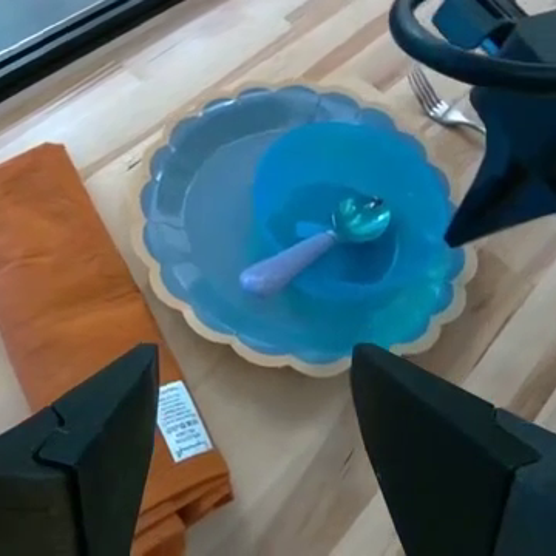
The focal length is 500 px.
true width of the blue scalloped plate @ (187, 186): 23 cm
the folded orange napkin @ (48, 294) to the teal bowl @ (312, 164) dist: 20 cm
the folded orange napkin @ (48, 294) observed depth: 28 cm
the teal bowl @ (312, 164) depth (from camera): 35 cm
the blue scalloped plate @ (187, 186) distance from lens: 35 cm
